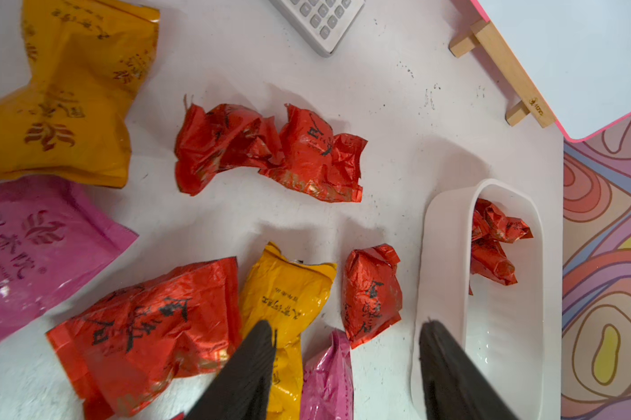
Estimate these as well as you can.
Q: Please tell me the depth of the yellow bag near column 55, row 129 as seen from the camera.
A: about 12.8 cm
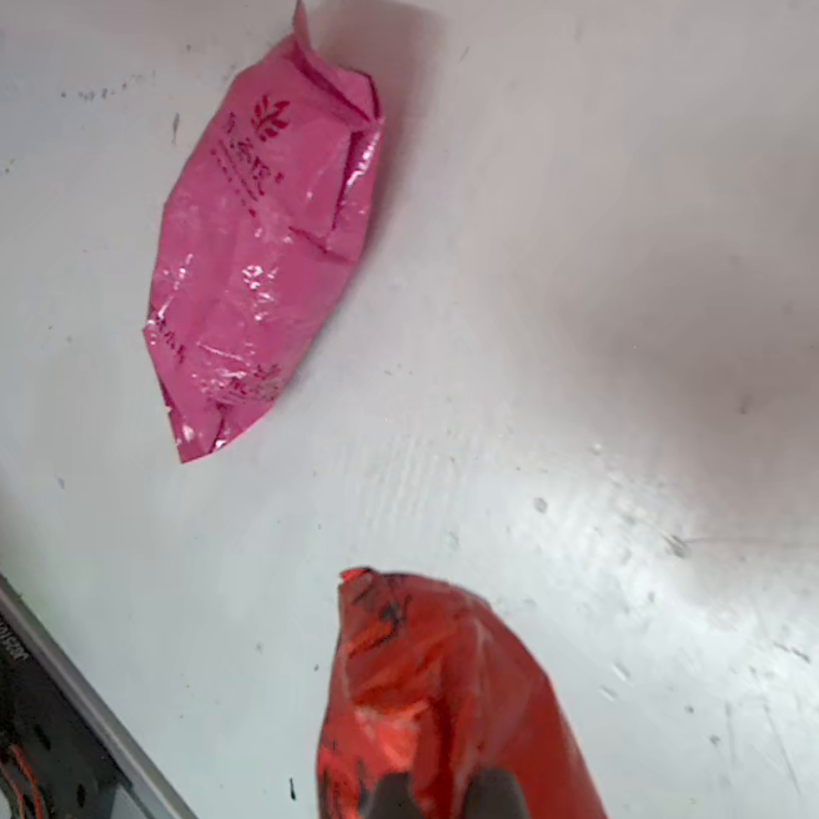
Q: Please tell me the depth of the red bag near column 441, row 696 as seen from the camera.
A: about 9.6 cm
